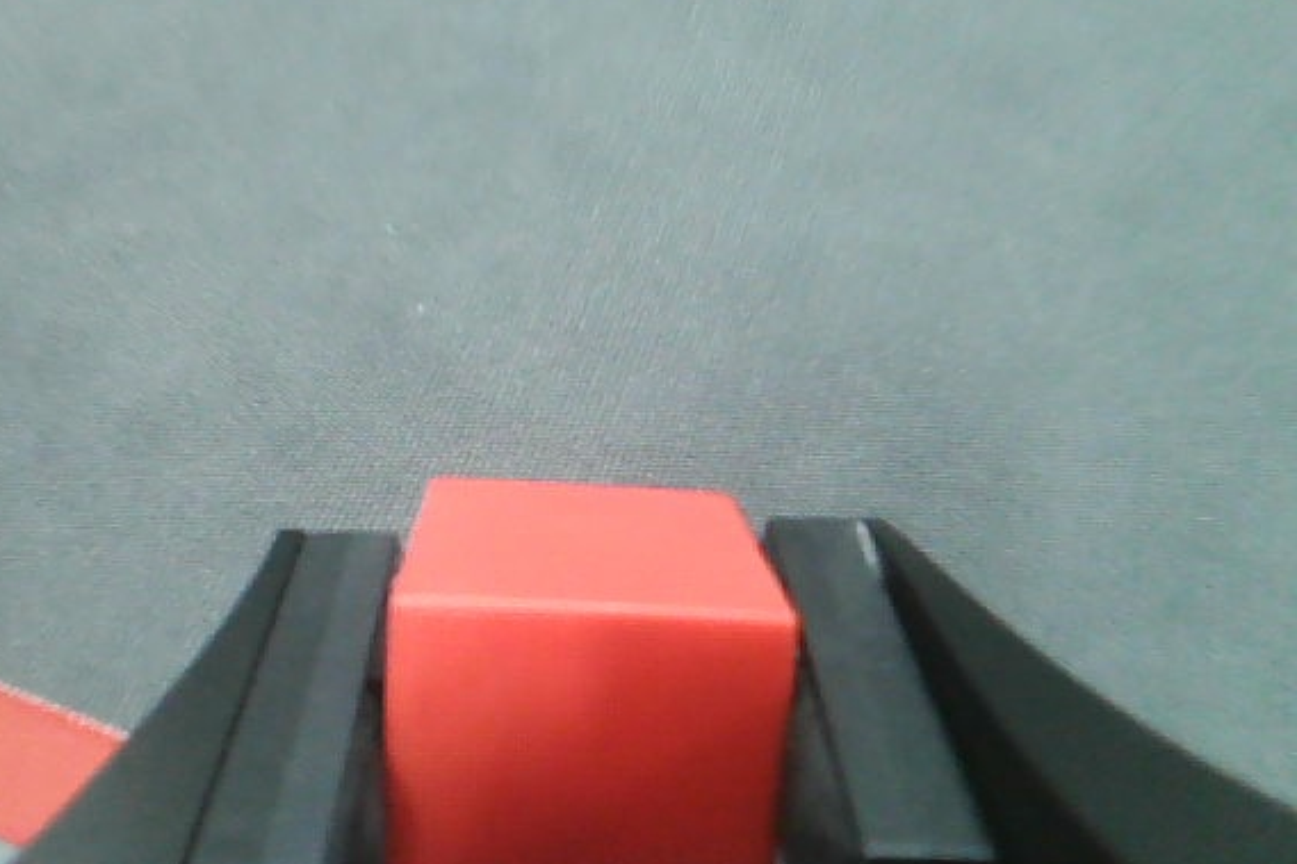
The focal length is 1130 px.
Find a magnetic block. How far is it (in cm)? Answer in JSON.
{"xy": [591, 639], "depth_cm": 9.0}
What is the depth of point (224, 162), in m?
0.365
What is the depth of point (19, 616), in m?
0.292
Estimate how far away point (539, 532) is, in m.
0.103
